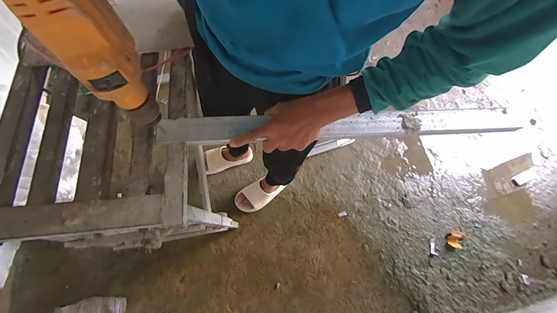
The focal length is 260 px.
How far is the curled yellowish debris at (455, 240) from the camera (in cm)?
119.2
